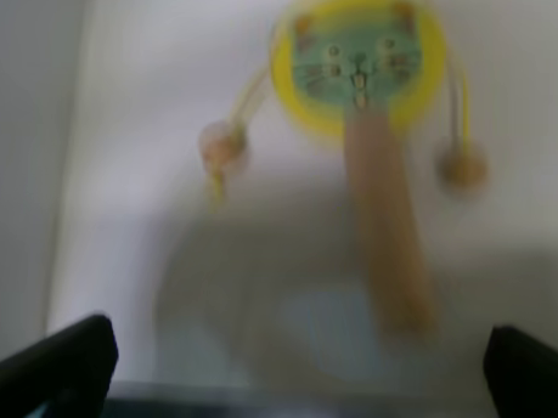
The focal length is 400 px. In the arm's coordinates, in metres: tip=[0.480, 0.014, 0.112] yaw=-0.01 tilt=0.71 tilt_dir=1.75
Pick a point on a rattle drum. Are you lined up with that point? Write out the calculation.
Rattle drum: pixel (359, 66)
Going straight down, the gripper lands at: (315, 319)
Gap right in the picture ≈ 0.013 m
Gap up in the picture ≈ 0.074 m
Picture right, in the arm's axes = (cos(yaw), sin(yaw)) = (cos(-0.01), sin(-0.01)) = (1.000, -0.010)
Picture up, in the arm's axes = (-sin(yaw), cos(yaw)) = (0.010, 1.000)
Move = gap right × picture right + gap up × picture up = 0.013 × (1.000, -0.010) + 0.074 × (0.010, 1.000) = (0.014, 0.074) m
Target = tip + move = (0.480, 0.014) + (0.014, 0.074) = (0.494, 0.088) m
Length of the move = √(0.014² + 0.074²) = 0.075 m
Lined up (within 0.02 m)? 0.075 ≥ 0.02, so no
